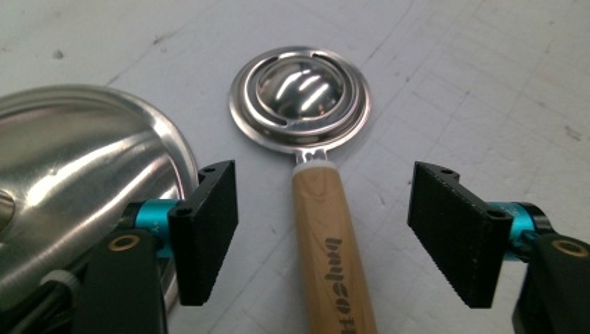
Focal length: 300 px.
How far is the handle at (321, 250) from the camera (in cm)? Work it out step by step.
True size ≈ 2.1 cm
Opposite edges: (301, 255), (355, 244)
Size in the image = √((355 − 301)² + (255 − 244)²) = 55 px
Distance from the camera = focal length × true size / size in the image = 300 × 2.1 / 55 = 11.5 cm
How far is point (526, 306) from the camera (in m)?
0.062
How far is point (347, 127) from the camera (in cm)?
15.1
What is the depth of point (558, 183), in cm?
14.8
